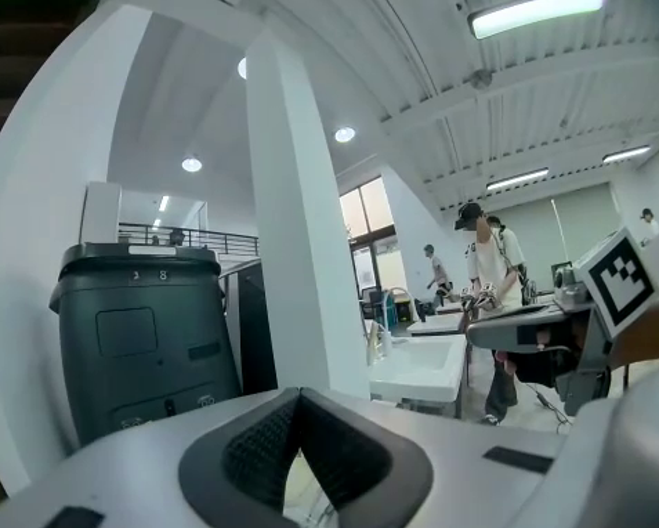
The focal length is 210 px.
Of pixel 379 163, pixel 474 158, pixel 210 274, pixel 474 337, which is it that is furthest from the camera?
pixel 379 163

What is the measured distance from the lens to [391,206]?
211.30 inches

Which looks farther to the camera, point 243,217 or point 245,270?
point 243,217

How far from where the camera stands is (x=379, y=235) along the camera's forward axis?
566.0cm

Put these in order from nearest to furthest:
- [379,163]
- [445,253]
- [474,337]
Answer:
[474,337] → [445,253] → [379,163]

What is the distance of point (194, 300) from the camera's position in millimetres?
563

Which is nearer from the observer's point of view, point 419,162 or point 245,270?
point 245,270

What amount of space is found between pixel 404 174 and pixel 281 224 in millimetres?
2790

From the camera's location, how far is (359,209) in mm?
5984

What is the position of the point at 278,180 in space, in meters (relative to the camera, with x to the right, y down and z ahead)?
(-0.163, -0.281, 0.662)

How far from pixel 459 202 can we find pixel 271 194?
5312 millimetres

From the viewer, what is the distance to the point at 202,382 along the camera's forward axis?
504 mm

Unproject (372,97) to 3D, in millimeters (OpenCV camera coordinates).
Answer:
(456, -1601, 1767)

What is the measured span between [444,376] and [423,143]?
289.9cm

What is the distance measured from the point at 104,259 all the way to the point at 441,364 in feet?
3.929

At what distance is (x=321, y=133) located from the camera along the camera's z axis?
0.791 meters

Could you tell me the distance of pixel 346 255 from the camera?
69.8 cm

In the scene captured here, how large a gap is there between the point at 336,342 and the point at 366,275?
5329 mm

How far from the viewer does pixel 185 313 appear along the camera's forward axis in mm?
529

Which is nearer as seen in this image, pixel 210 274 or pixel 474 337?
pixel 474 337

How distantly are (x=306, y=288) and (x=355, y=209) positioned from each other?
5.788m

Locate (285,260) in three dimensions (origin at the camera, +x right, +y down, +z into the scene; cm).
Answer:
(-13.4, -1.1, 62.7)

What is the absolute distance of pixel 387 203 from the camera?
5.561 m
